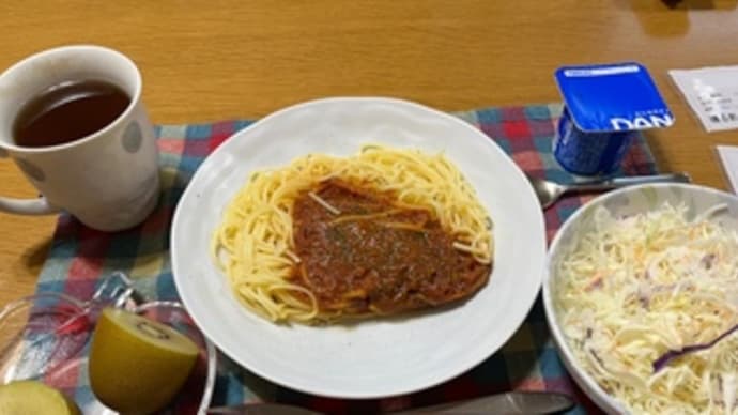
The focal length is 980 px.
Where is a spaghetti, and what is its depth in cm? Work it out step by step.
Location: (273, 220)
Opposite edges: (213, 257), (467, 182)
Size in pixels = √((467 − 213)² + (257 − 182)²) = 265 px
Physical size ≈ 17.9 cm
Depth = focal length × physical size / size in pixels = 980 × 17.9 / 265 = 66.2 cm
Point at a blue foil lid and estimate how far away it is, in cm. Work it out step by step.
Location: (613, 97)
Opposite edges: (556, 81), (671, 111)
Size in pixels = √((671 − 556)² + (111 − 81)²) = 119 px
Physical size ≈ 8.2 cm
Depth = focal length × physical size / size in pixels = 980 × 8.2 / 119 = 67.5 cm
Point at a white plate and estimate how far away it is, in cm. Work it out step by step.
Location: (380, 338)
Opposite edges: (171, 248), (543, 261)
Size in pixels = √((543 − 171)² + (261 − 248)²) = 372 px
Physical size ≈ 23.2 cm
Depth = focal length × physical size / size in pixels = 980 × 23.2 / 372 = 61.1 cm
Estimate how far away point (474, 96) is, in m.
0.772
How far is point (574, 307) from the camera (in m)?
0.601
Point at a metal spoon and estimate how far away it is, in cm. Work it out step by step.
Location: (595, 185)
Opposite edges: (535, 189), (689, 177)
Size in pixels = √((689 − 535)² + (189 − 177)²) = 154 px
Physical size ≈ 10.9 cm
Depth = focal length × physical size / size in pixels = 980 × 10.9 / 154 = 69.4 cm
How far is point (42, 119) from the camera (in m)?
0.623
